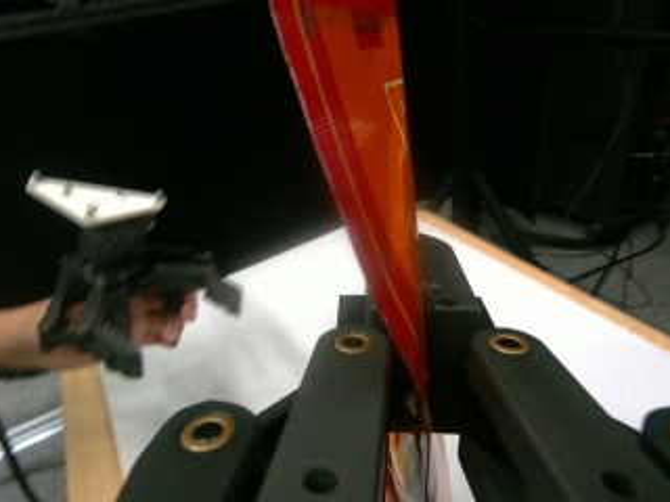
**What's the distance to the spot at 470,229 from the camera position?**
1.782 m

**From the camera, how far is the spot at 107,356?**
0.299 m

**Tell me which of the spot at 3,337 and the spot at 202,471 is more distant from the lens.**
the spot at 3,337

**If I'm looking through this camera, how far away is the spot at 497,28?**
1.314 m

**please estimate depth for the spot at 34,145**
1.058 m

